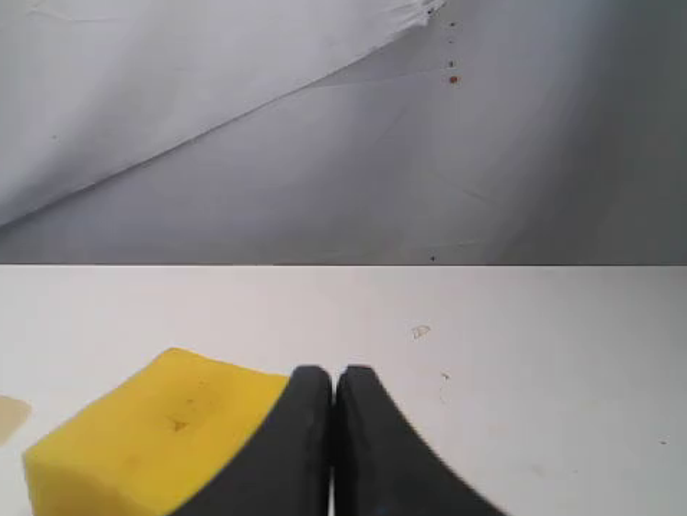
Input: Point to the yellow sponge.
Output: (138, 452)
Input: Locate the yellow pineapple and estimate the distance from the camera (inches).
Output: Yellow pineapple not visible
